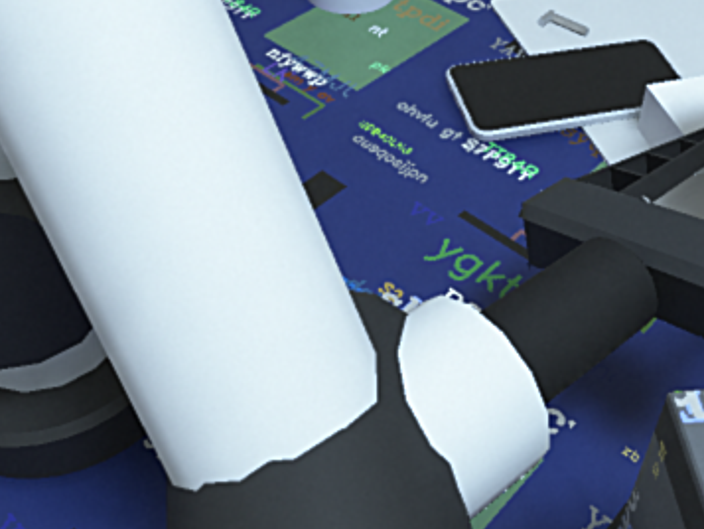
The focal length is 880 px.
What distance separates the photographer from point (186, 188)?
230 millimetres

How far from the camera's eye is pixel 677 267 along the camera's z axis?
1.051ft

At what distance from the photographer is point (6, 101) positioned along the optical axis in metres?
0.230

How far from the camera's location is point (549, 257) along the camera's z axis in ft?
1.244

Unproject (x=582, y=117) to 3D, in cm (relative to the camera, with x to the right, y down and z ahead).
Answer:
(15.1, -9.6, 56.1)

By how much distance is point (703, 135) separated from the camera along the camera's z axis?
0.431 m

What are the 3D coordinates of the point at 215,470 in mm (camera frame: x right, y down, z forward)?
(-36, 55, 249)

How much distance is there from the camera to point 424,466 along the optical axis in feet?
0.837

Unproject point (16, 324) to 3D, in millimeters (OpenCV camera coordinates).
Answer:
(-125, 22, 355)

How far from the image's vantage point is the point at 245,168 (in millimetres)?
239

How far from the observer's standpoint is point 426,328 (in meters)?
0.289

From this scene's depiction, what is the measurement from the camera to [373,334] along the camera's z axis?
27.9 cm
